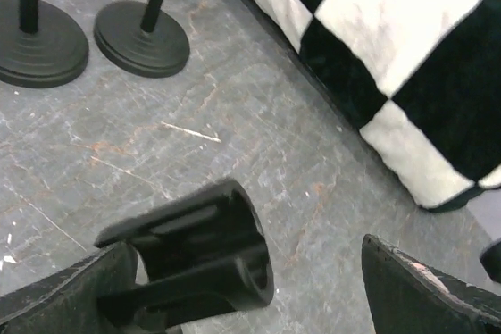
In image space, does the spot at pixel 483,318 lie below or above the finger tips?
below

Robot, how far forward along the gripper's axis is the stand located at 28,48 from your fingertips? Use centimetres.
roughly 26.2 centimetres

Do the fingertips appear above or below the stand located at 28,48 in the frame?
below

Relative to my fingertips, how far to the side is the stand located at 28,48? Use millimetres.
211 millimetres to the left

